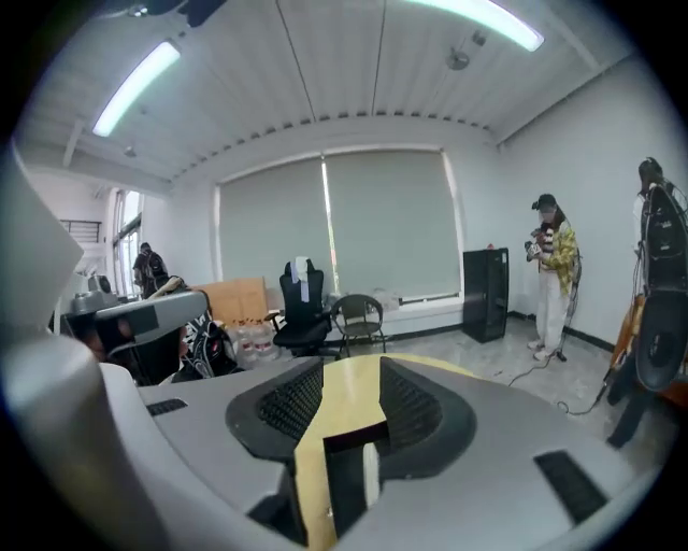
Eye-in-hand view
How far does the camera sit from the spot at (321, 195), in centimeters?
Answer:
226.7cm
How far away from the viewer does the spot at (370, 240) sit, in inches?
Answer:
91.1in
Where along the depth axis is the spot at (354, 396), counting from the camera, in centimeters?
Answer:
40.3cm
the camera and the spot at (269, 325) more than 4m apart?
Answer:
No
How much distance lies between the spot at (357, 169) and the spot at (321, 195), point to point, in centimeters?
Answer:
67.1cm
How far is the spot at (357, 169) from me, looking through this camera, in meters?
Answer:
2.187m
